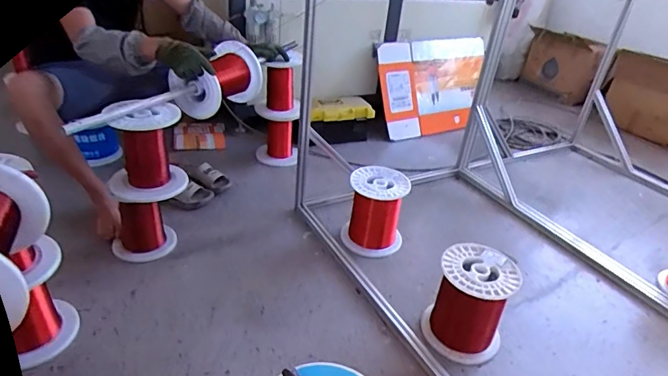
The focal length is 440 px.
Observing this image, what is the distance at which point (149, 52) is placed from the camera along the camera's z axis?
1.32 m

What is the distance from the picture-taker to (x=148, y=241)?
138.7 centimetres

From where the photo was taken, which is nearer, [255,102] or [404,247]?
[404,247]

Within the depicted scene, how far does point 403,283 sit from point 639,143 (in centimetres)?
184.6

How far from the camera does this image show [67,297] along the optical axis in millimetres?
1213

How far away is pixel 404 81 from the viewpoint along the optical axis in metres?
2.22

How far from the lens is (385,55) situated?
217.7 centimetres

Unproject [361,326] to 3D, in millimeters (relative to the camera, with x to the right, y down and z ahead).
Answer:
(74, 375, 1199)

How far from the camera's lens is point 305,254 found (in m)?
1.45

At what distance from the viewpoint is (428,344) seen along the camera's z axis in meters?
1.17

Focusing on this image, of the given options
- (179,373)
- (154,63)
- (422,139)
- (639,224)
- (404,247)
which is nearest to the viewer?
(179,373)

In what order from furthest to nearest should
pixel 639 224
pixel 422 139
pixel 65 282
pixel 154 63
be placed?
pixel 422 139, pixel 639 224, pixel 154 63, pixel 65 282

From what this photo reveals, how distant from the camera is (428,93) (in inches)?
90.84

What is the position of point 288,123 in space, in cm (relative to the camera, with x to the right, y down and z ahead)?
(-19.8, -27.8, 191.1)

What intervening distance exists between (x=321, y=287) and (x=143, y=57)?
2.909 ft

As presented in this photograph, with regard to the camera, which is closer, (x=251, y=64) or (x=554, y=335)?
(x=554, y=335)

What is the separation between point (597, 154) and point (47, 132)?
7.720 ft

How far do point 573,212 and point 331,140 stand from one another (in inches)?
43.34

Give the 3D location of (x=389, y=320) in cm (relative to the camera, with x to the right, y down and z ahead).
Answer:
(15.3, 36.7, 122.5)

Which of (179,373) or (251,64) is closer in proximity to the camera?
(179,373)

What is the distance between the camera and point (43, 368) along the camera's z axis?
1.02 m

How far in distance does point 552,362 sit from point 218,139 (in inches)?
65.10

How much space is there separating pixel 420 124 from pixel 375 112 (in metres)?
0.29
